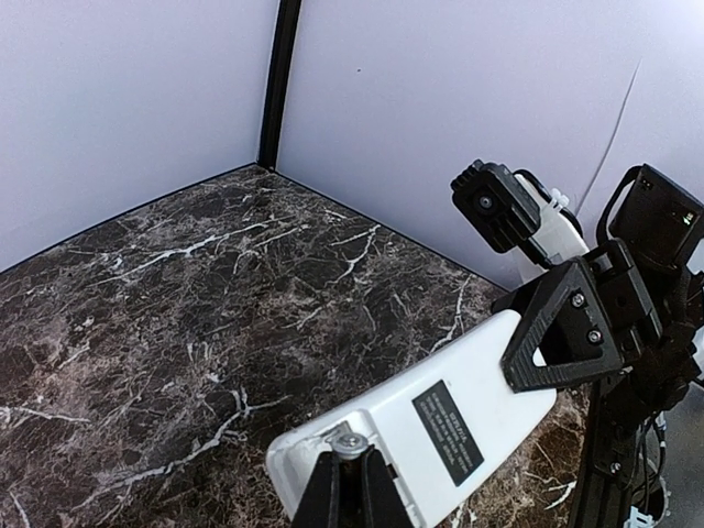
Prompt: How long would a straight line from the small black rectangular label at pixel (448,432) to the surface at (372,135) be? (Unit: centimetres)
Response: The vector from the small black rectangular label at pixel (448,432) to the surface at (372,135) has a length of 61.4 cm.

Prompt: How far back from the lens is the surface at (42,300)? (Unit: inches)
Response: The camera is separated from the surface at (42,300) by 14.0 in.

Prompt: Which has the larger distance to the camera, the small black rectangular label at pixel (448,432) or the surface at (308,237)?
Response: Between the small black rectangular label at pixel (448,432) and the surface at (308,237), the greater distance from the camera belongs to the surface at (308,237).

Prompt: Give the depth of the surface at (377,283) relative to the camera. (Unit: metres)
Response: The depth of the surface at (377,283) is 0.512 m.

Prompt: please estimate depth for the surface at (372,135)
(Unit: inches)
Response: The surface at (372,135) lies at roughly 25.9 in from the camera.

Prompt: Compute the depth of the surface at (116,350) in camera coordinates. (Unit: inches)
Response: Looking through the camera, the surface at (116,350) is about 13.3 in away.

